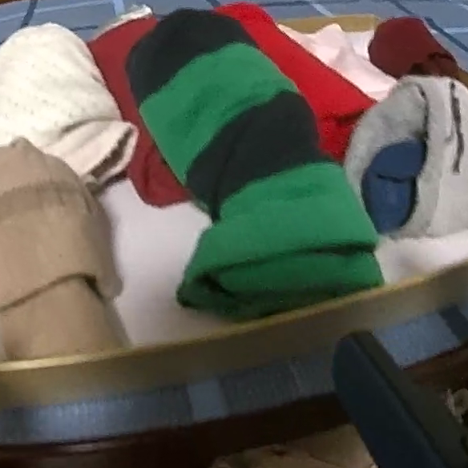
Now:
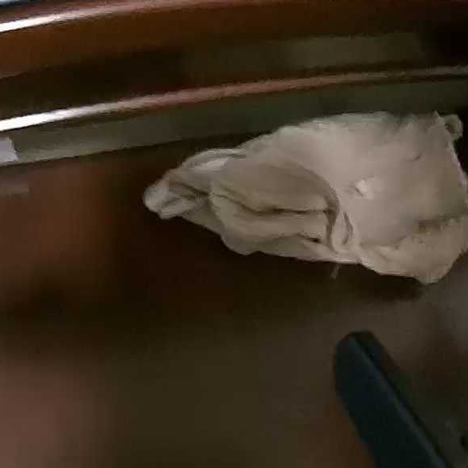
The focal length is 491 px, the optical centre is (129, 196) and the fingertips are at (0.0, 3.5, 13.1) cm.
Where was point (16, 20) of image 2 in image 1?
[98, 444]
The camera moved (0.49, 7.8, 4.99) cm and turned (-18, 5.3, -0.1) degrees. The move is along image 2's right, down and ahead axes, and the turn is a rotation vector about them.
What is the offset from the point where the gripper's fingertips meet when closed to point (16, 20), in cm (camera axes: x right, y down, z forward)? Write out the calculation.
Same point in image 1: (98, 444)
Lens distortion: too large to triangulate
Depth by eye ≈ 11.7 cm
Right of the camera ≈ -2.9 cm
Down from the camera ≈ -4.5 cm
From the fingertips = (right, down, depth) - fingertips = (-2.9, -4.5, 11.7) - (0.0, 3.5, 13.1) = (-2.9, -8.0, -1.4) cm
Between the fingers? no
